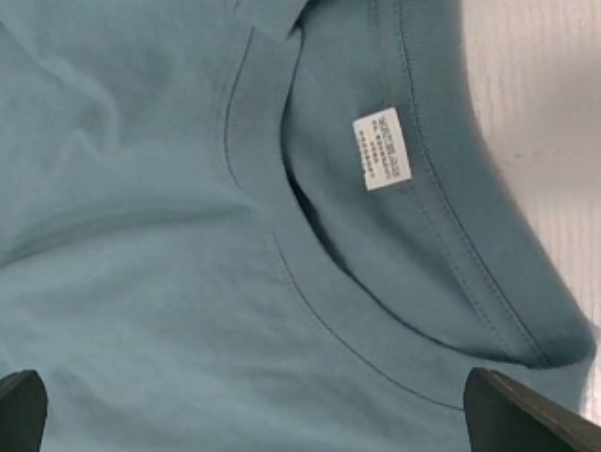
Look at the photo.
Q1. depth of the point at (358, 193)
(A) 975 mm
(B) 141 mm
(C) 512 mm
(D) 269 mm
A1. D

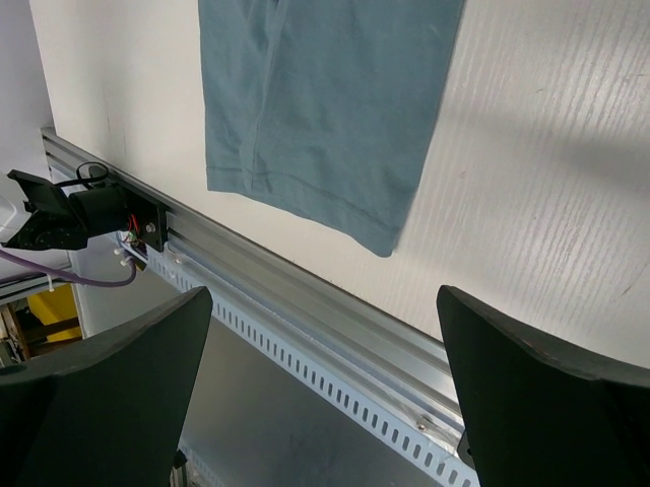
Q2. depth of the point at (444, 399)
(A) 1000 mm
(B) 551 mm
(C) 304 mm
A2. C

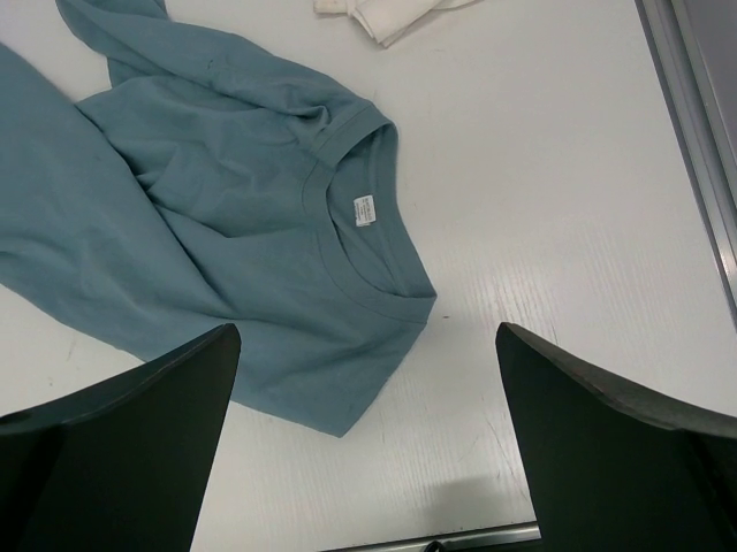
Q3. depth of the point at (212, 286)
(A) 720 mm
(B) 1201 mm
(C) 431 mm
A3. C

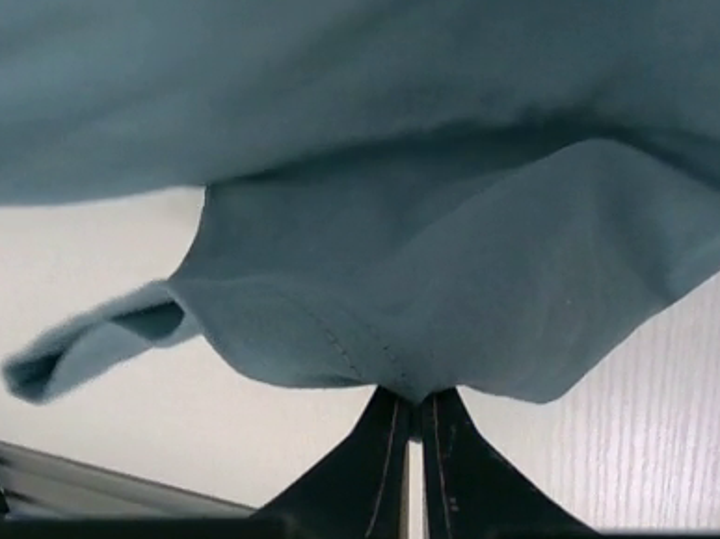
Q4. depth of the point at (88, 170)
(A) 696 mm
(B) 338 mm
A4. B

